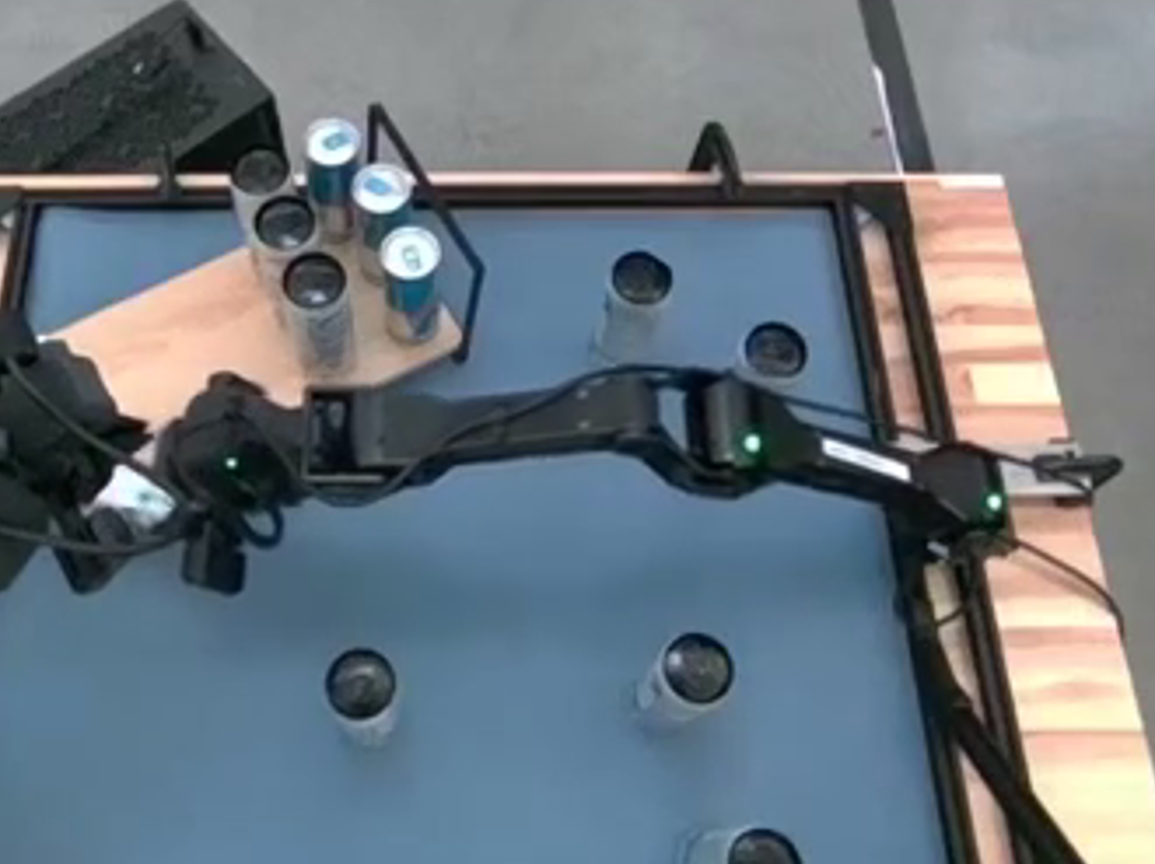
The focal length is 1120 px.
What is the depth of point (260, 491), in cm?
88.0
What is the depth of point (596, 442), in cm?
78.3
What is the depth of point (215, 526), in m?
0.92
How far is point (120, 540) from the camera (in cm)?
65.3
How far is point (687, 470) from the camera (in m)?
0.78
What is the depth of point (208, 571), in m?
0.88
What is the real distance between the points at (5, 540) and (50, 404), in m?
0.09
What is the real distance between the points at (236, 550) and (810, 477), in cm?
45.4
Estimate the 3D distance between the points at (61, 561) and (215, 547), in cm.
23.1
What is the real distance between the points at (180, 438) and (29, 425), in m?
0.24
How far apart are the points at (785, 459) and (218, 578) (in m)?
0.44
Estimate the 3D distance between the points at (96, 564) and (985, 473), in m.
0.70
